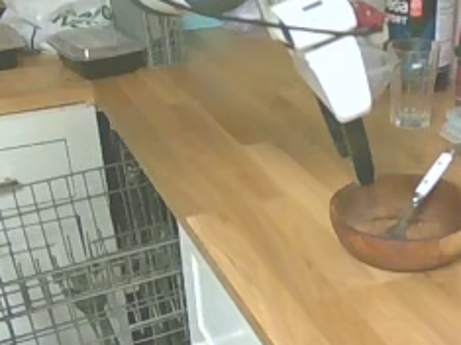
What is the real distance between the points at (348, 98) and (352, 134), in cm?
6.9
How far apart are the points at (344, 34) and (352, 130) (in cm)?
10.8
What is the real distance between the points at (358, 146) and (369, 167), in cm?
3.3
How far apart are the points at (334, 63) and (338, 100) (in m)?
0.036
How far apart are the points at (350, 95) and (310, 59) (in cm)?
5.1
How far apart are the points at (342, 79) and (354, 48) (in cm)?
3.1
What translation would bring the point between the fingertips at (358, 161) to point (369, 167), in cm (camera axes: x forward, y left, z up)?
-4.8, -1.1, -1.1
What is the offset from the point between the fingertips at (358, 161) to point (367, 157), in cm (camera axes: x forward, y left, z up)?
-5.6, -0.9, -0.1
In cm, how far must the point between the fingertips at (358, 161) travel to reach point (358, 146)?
7.0
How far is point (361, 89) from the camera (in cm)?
74.0
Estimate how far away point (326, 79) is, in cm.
72.9
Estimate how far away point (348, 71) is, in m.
0.730
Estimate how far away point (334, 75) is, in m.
0.729
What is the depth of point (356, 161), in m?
0.826
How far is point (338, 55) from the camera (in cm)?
72.5
